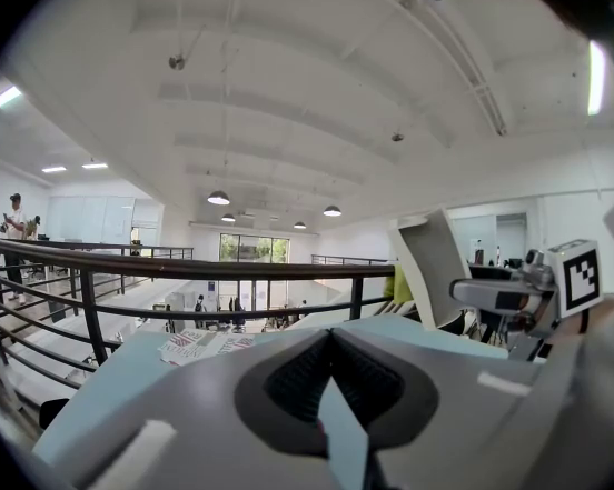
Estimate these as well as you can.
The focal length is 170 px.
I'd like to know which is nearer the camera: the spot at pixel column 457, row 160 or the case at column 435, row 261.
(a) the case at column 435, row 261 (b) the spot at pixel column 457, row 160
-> a
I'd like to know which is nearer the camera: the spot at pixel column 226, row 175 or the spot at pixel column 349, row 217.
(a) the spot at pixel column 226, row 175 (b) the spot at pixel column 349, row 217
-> a
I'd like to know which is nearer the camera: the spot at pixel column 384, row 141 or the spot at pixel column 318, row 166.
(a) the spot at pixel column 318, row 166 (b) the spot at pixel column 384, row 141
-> b
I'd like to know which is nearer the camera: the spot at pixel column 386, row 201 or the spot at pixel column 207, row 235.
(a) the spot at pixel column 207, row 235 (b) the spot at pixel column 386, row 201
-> b
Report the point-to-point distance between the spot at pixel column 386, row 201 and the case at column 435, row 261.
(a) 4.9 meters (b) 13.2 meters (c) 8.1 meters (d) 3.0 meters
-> a
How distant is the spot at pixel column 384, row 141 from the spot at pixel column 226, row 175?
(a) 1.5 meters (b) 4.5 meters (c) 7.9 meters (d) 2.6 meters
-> b
